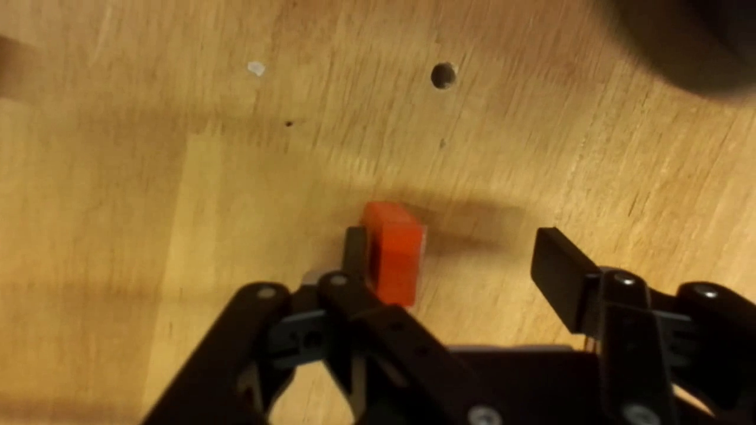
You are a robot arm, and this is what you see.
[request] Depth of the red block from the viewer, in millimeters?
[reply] around 138 mm
